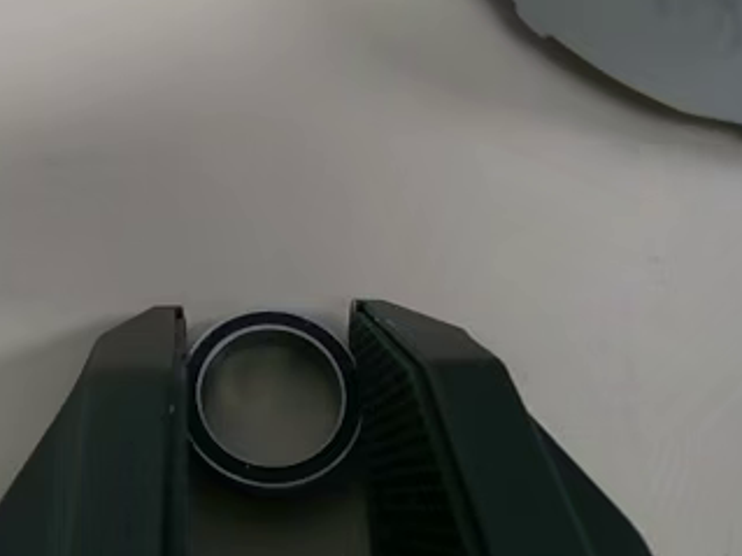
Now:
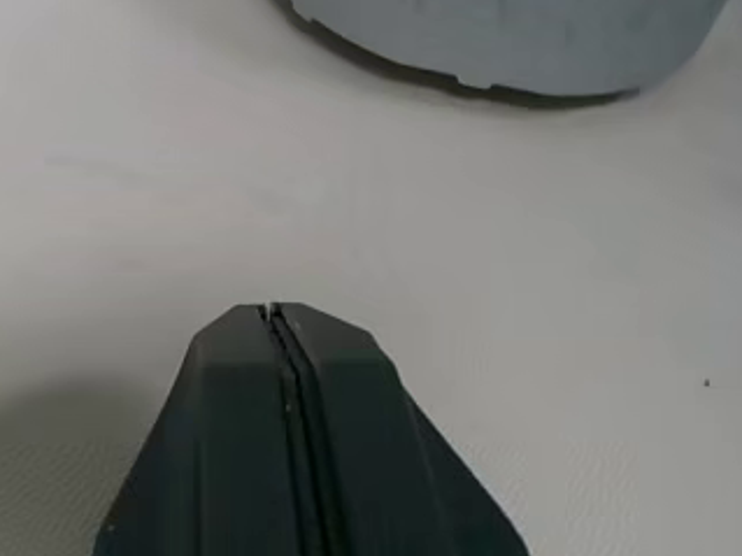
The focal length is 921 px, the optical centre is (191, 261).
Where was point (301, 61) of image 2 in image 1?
[530, 96]
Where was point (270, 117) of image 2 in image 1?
[496, 204]
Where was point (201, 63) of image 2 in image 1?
[391, 111]
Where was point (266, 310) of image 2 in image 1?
on the gripper
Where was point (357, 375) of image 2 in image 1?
on the gripper
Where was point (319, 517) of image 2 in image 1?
on the gripper
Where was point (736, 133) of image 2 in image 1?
out of view
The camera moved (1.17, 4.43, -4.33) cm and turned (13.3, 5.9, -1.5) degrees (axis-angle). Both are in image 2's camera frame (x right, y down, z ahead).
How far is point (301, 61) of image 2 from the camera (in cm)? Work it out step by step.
Same point in image 1: (530, 96)
Lens distortion: small
With the camera's turn undone = (530, 96) rotated by (-13.3, -5.9, 1.5) degrees = (423, 321)
Parallax in y = 321 − 61 = 260 px
Pixels from centre = 321 − 261 = 60 px
Depth = (focal length × move down − pixels from centre × move ahead) ÷ parallax = (921 × 4.43 − 60 × (-4.33)) ÷ 260 = (4080.03 − (-259.8)) ÷ 260 = 4339.83 ÷ 260 = 16.7 cm
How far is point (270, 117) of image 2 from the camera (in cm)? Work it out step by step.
Same point in image 1: (496, 204)
Lens distortion: small
With the camera's turn undone = (496, 204) rotated by (-13.3, -5.9, 1.5) degrees = (395, 425)
Parallax in y = 425 − 117 = 308 px
Pixels from centre = 425 − 261 = 164 px
Depth = (focal length × move down − pixels from centre × move ahead) ÷ parallax = (921 × 4.43 − 164 × (-4.33)) ÷ 308 = (4080.03 − (-710.12)) ÷ 308 = 4790.15 ÷ 308 = 15.6 cm
